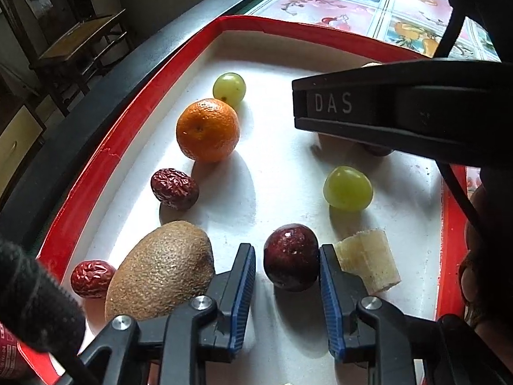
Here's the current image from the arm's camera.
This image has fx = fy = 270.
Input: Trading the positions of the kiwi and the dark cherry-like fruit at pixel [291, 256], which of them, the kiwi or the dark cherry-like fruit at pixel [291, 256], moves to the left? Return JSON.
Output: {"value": "the dark cherry-like fruit"}
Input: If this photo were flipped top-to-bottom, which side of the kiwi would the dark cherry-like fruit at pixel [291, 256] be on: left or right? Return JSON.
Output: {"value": "right"}
